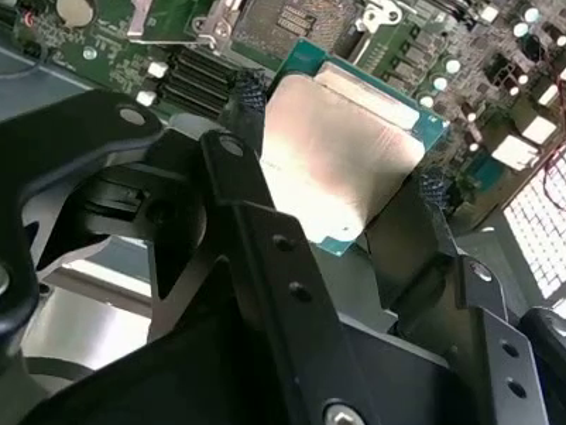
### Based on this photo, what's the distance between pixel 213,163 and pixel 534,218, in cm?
26

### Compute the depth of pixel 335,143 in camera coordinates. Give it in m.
0.15

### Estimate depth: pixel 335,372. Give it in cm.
7

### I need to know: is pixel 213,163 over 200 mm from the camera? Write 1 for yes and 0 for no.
0

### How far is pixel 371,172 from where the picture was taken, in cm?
15

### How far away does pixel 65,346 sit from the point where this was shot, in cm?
39

